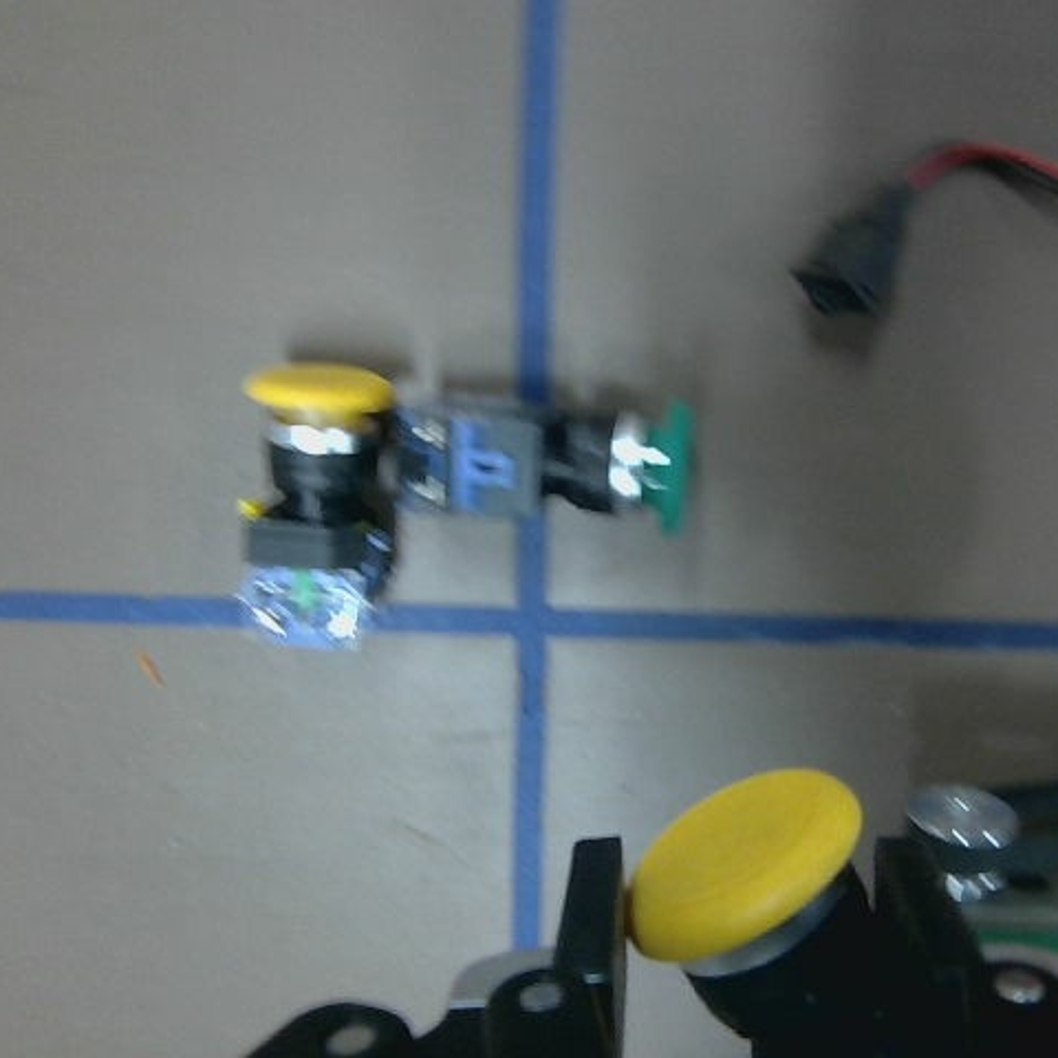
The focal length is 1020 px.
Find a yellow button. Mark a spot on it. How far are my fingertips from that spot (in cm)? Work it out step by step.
Where the fingertips would meet: pixel (746, 899), depth ≈ 16.0 cm
Yellow button: pixel (761, 847), depth ≈ 14.1 cm
Forward = object depth - fingertip depth = 14.1 - 16.0 = -1.9 cm
Right of the fingertips ≈ 0.1 cm
Down from the fingertips ≈ -1.4 cm
Straight-line distance = sqrt(forward^2 + right^2 + down^2) = sqrt((-1.9)^2 + 0.1^2 + (-1.4)^2) = 2.4 cm
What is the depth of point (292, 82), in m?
0.282
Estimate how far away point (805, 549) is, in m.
0.315
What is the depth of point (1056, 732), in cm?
33.0
